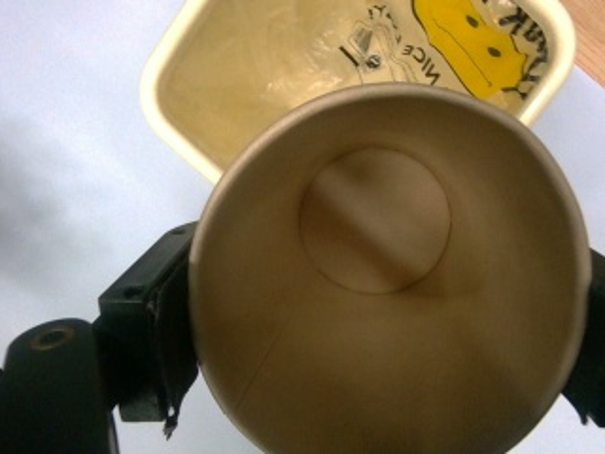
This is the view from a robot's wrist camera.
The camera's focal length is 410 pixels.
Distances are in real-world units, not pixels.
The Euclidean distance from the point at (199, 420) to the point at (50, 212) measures 8.6 in.
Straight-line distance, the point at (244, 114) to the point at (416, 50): 5.0 in.
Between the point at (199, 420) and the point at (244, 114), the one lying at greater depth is the point at (199, 420).
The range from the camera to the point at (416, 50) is 10.9 in.
